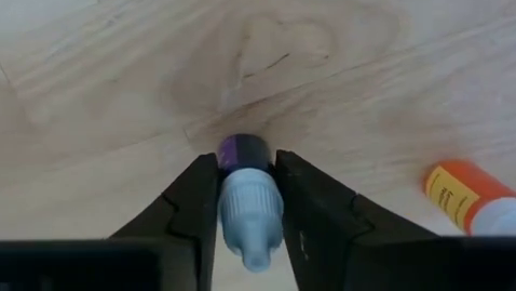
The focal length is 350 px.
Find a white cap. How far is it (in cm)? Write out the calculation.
Pixel: (252, 204)
Opposite edges: (250, 169), (250, 270)
Apparent span = 270 - 169 = 101 px
True span: about 2.4 cm
Distance from the camera = focal length * true span / apparent span = 350 * 2.4 / 101 = 8.3 cm
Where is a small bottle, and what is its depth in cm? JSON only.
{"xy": [489, 210], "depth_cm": 9.8}
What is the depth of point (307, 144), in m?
0.12
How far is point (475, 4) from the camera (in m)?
0.11
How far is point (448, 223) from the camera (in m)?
0.13
